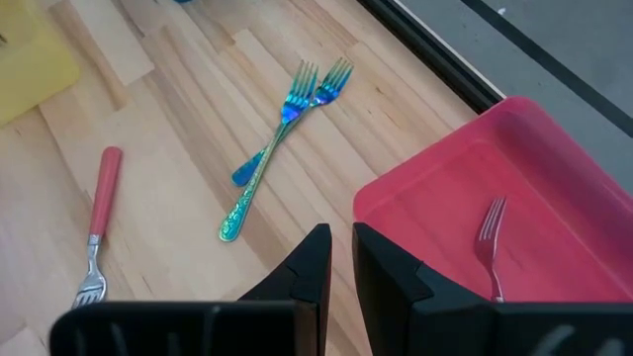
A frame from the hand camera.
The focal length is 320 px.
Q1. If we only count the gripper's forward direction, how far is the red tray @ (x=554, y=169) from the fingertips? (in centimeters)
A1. 17.4

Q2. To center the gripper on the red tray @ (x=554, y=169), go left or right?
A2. right

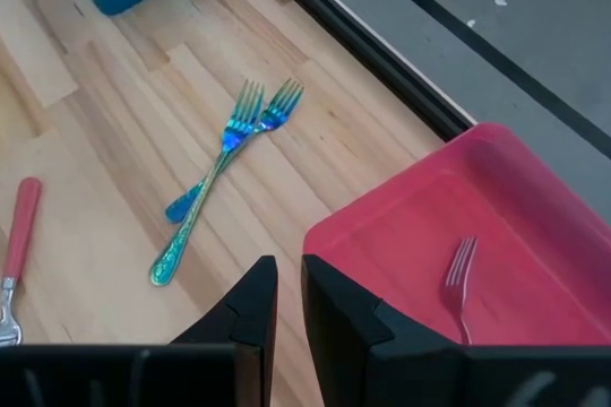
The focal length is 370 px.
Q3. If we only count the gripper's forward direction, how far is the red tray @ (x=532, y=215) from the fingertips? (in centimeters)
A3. 17.5

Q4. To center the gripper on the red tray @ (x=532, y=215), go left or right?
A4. right

